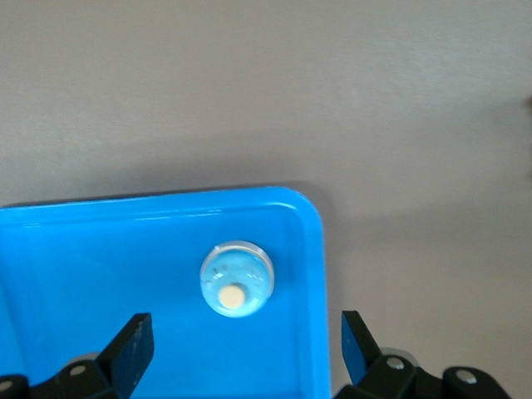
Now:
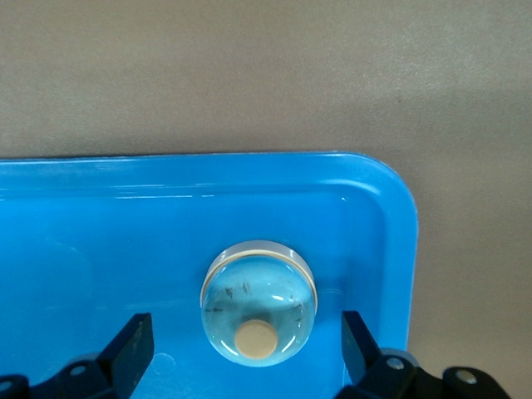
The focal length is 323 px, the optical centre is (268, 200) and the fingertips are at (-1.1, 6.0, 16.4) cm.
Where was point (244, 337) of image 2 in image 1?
[225, 296]
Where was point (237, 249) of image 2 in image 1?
[221, 246]
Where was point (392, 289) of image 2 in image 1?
[312, 267]
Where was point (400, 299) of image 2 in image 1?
[317, 274]
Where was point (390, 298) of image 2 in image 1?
[311, 273]
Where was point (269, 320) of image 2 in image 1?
[239, 285]
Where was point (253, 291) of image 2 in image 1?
[230, 269]
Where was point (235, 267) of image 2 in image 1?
[219, 256]
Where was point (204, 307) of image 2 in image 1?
[201, 280]
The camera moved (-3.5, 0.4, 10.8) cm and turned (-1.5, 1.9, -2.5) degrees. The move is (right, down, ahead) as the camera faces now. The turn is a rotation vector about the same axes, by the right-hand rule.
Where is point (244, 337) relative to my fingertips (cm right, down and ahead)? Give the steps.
Same point in image 1: (225, 296)
Lens distortion: small
With the camera's turn undone = (225, 296) rotated by (1.5, -1.9, 2.5) degrees = (210, 285)
Parallax in y = 285 - 337 = -52 px
Pixels from centre = 285 - 200 = 85 px
Depth = (focal length · move down - pixels from centre · move ahead) / parallax = (323 · 0.4 - 85 · 10.8) / (-52) = (129.2 - 918) / (-52) = -788.8 / (-52) = 15.2 cm
Right of the camera = (x - centre x) · depth / focal length = (244 - 268) · 15.2 / 323 = -1.1 cm
Down from the camera = (y - centre y) · depth / focal length = (337 - 200) · 15.2 / 323 = 6.4 cm
From the fingertips = (right, down, depth) - fingertips = (-1.1, 6.4, 15.2) - (-1.1, 6.0, 16.4) = (0.0, 0.4, -1.2) cm
Between the fingers? yes
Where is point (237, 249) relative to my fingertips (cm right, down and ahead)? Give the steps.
Same point in image 1: (221, 246)
Lens distortion: small
With the camera's turn undone = (221, 246) rotated by (1.5, -1.9, 2.5) degrees = (208, 235)
Parallax in x = 208 - 237 = -29 px
Pixels from centre = 208 - 268 = -60 px
Depth = (focal length · move right - pixels from centre · move ahead) / parallax = (323 · (-3.5) - (-60) · 10.8) / (-29) = (-1130.5 - (-648)) / (-29) = -482.5 / (-29) = 16.6 cm
Right of the camera = (x - centre x) · depth / focal length = (237 - 268) · 16.6 / 323 = -1.6 cm
Down from the camera = (y - centre y) · depth / focal length = (249 - 200) · 16.6 / 323 = 2.5 cm
From the fingertips = (right, down, depth) - fingertips = (-1.6, 2.5, 16.6) - (-1.1, 6.0, 16.4) = (-0.5, -3.5, 0.2) cm
Between the fingers? no
